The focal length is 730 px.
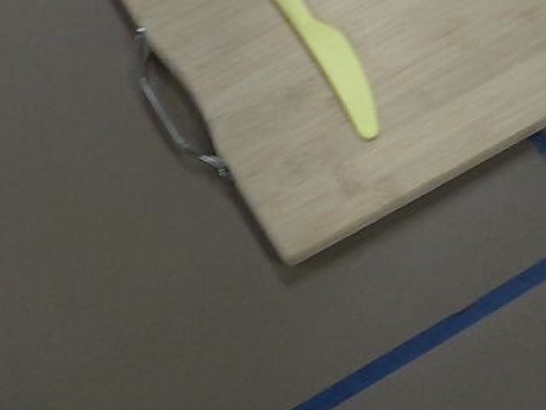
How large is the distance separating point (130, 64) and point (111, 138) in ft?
0.163

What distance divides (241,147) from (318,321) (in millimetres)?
103

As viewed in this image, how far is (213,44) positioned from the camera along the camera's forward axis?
424mm

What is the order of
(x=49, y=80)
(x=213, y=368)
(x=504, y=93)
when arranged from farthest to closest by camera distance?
1. (x=49, y=80)
2. (x=504, y=93)
3. (x=213, y=368)

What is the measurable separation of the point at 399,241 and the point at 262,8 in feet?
0.525

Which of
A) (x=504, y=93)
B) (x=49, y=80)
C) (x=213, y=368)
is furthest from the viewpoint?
(x=49, y=80)

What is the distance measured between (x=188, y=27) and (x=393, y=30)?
0.395ft

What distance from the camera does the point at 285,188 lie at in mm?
395

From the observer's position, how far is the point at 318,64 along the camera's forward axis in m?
0.421

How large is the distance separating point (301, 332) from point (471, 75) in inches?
6.80

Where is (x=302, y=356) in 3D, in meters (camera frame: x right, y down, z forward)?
(0.015, 0.079, 0.383)

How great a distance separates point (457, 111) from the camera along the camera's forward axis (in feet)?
1.339

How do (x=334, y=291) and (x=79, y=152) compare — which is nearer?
(x=334, y=291)

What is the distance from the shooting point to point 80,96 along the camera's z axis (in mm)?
438

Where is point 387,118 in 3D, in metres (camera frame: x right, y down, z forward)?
(0.063, -0.048, 0.406)

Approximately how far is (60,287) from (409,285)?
0.625ft

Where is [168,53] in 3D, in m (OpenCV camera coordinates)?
(-0.062, -0.089, 0.426)

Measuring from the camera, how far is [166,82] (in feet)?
1.440

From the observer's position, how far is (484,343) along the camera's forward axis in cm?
38.3

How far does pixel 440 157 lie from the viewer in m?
0.403

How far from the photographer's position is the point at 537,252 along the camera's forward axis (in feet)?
1.308

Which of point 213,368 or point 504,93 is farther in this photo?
point 504,93
